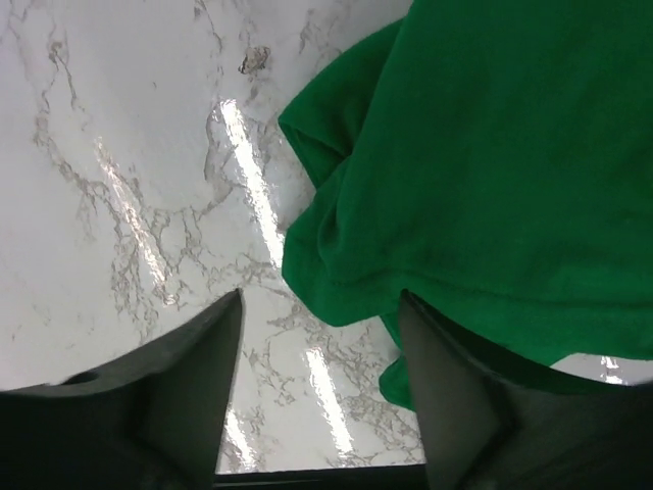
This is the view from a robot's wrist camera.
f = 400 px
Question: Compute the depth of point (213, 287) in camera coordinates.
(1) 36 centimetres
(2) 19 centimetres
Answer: (2)

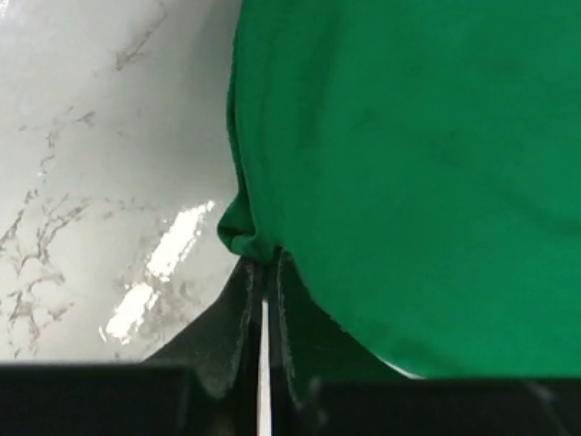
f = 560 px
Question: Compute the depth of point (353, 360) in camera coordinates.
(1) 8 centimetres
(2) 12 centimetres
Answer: (1)

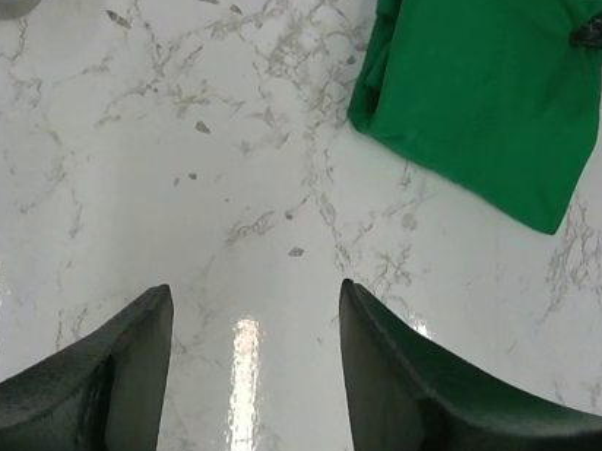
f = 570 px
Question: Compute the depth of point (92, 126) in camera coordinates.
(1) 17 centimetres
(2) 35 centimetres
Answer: (2)

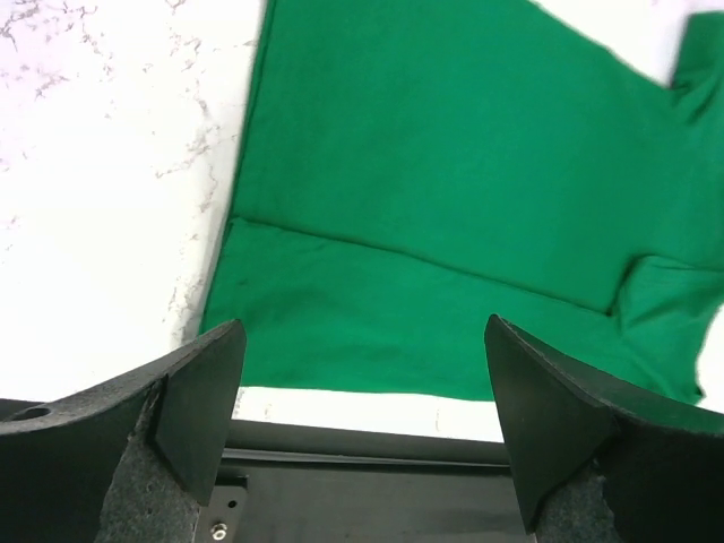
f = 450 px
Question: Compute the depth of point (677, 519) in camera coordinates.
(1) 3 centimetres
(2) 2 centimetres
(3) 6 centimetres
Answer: (3)

